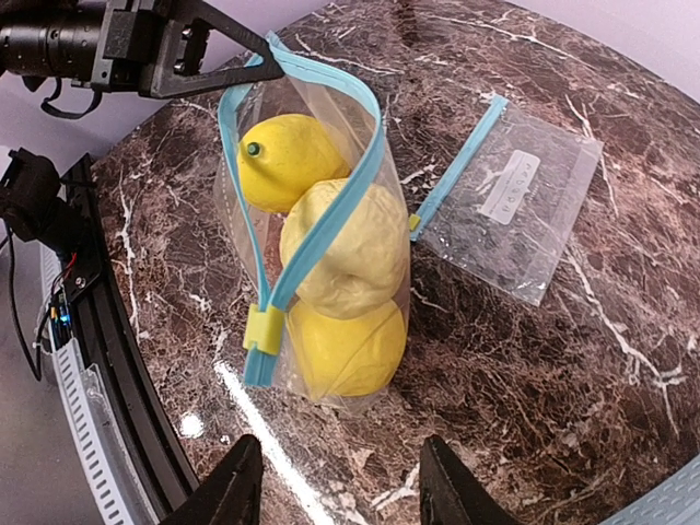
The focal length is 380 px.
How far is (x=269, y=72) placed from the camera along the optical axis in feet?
0.657

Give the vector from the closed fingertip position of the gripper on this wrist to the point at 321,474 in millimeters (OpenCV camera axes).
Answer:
(-14, 101, 149)

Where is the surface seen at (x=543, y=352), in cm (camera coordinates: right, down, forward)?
(15.0, 6.6, 24.4)

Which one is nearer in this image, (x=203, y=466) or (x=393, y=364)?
(x=393, y=364)

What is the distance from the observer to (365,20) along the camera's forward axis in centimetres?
51.1

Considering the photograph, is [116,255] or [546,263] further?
[116,255]

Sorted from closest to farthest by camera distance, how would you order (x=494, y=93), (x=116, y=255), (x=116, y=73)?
1. (x=116, y=73)
2. (x=494, y=93)
3. (x=116, y=255)

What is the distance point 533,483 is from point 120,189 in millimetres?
568

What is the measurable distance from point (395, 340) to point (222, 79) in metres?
0.187

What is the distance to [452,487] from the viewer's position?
2.59 inches

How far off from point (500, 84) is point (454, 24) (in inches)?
6.49

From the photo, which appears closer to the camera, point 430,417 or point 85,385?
point 430,417

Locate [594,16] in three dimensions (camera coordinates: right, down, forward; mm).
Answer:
(378, -365, 382)

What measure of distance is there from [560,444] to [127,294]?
426mm

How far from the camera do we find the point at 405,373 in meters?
0.264

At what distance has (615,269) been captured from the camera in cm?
25.4

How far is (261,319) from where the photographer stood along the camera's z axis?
0.375 ft

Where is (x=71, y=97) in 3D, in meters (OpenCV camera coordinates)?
(-0.438, -0.270, 0.463)

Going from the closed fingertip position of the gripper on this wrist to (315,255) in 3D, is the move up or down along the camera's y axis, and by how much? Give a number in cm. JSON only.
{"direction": "up", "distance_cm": 5.5}

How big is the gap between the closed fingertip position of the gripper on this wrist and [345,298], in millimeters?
97

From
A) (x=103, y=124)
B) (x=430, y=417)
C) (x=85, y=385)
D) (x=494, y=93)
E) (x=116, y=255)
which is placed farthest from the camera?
(x=103, y=124)

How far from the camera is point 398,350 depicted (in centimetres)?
22.3

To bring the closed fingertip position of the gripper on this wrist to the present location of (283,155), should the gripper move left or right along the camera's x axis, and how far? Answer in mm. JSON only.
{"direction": "left", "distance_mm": 29}

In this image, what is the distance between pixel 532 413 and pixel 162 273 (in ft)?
1.188

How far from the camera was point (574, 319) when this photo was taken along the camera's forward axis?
0.810 ft

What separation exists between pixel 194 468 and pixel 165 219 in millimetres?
273

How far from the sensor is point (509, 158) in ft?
1.073
